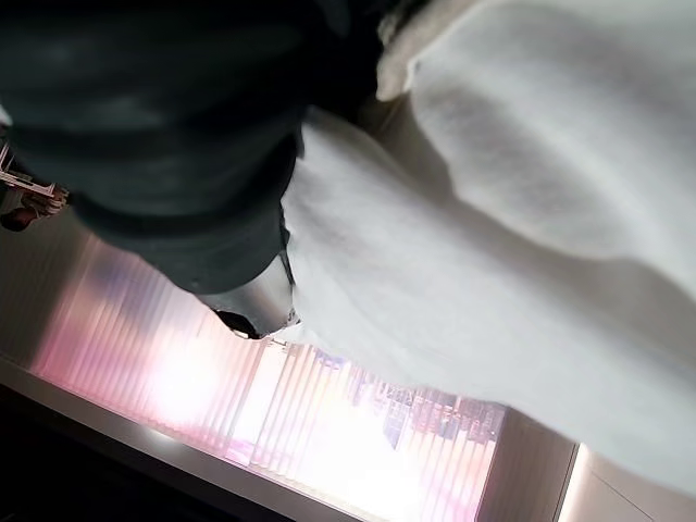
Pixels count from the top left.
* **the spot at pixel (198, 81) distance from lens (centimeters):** 5.0
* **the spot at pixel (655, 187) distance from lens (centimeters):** 6.5
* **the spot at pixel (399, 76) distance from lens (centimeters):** 7.1
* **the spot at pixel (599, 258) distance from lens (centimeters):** 7.4
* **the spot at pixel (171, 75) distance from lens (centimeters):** 4.8
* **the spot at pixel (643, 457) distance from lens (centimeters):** 7.5
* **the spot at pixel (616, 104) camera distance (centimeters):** 6.2
